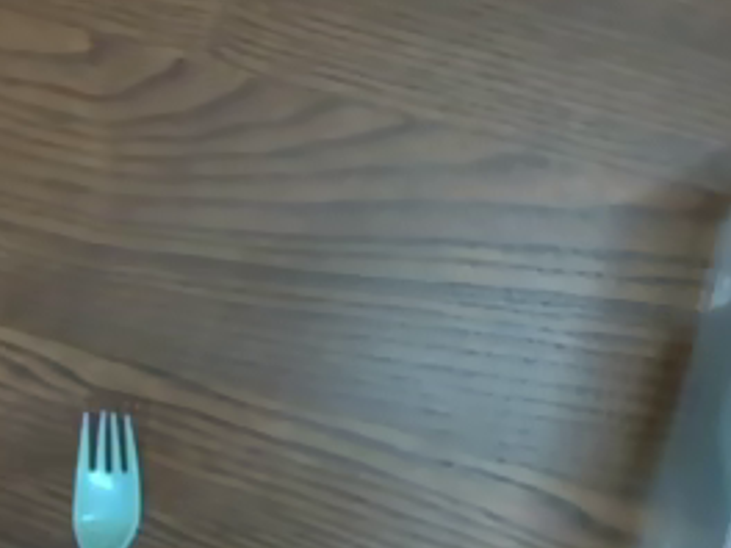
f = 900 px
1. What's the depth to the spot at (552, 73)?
367 millimetres
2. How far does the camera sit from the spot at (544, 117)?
364 millimetres
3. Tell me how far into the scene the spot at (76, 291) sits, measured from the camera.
342 millimetres
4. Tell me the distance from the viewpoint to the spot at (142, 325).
342 millimetres
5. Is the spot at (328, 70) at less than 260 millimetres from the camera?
Nope
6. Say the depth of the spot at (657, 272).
358 millimetres
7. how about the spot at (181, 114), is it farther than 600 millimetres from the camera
Nope
